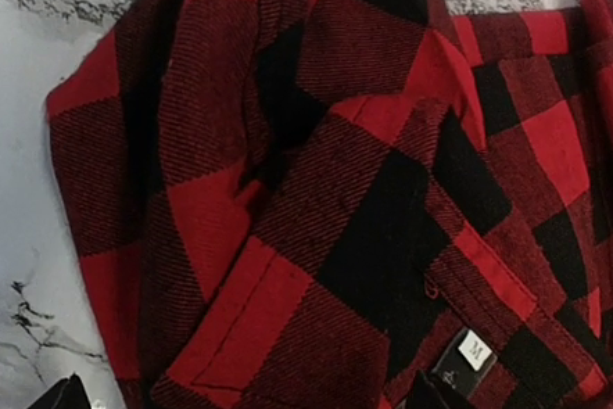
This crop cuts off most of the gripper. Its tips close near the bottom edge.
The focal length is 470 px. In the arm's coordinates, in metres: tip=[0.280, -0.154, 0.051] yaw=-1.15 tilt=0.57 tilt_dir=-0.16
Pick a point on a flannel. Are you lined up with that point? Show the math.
Flannel: at (323, 173)
Spot straight below the gripper: (243, 399)
Offset right in the picture ≈ 0.023 m
Offset up in the picture ≈ 0.051 m
Picture right, in the arm's axes = (cos(yaw), sin(yaw)) = (cos(-1.15), sin(-1.15)) = (0.408, -0.913)
Picture up, in the arm's axes = (-sin(yaw), cos(yaw)) = (0.913, 0.408)
Move = offset right * picture right + offset up * picture up = 0.023 * (0.408, -0.913) + 0.051 * (0.913, 0.408) = (0.056, 0.000) m
Goal = tip + move = (0.280, -0.154) + (0.056, 0.000) = (0.336, -0.154) m
Distance to move = sqrt(0.056^2 + 0.000^2) = 0.056 m
Lined up (within 0.02 m)? 0.056 >= 0.02, so no
